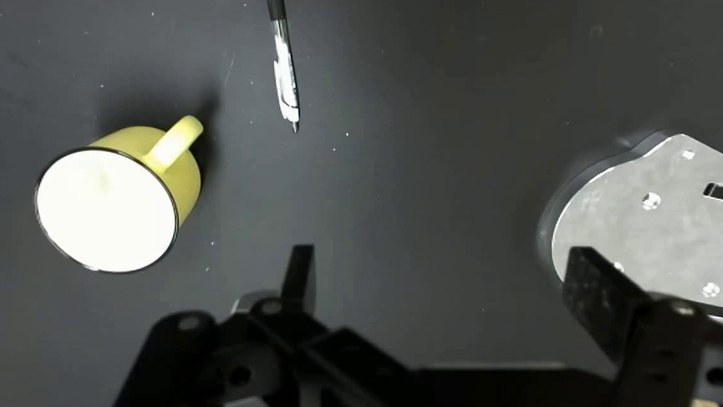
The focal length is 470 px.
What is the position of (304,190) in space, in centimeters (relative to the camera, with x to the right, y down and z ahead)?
(-5.1, -1.2, 41.3)

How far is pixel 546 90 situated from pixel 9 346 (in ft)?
1.856

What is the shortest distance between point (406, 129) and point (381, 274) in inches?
5.62

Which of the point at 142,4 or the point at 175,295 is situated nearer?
the point at 142,4

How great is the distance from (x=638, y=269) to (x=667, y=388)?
410 mm

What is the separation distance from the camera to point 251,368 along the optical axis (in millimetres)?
114

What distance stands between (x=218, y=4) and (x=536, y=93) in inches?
10.32

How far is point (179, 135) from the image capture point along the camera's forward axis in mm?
324

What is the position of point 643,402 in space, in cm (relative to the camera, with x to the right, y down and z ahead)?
(4.6, 3.2, 7.6)

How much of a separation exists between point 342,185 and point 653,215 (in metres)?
0.276

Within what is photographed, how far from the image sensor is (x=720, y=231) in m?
0.424

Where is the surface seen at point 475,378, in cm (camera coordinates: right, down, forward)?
(2.3, 3.5, 9.4)

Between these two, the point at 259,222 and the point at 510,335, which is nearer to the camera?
the point at 259,222

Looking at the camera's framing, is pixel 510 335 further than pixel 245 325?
Yes

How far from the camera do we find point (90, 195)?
31.4 cm

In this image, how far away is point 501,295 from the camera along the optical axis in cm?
46.5

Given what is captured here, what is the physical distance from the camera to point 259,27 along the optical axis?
35.9cm

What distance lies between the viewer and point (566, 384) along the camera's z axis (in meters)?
0.092

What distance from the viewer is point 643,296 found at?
0.129 m

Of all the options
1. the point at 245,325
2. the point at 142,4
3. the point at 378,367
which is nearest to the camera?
the point at 378,367

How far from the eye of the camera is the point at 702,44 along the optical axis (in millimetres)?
380

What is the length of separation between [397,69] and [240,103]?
0.130 meters

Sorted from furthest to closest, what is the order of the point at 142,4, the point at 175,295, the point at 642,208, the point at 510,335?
the point at 510,335, the point at 175,295, the point at 642,208, the point at 142,4
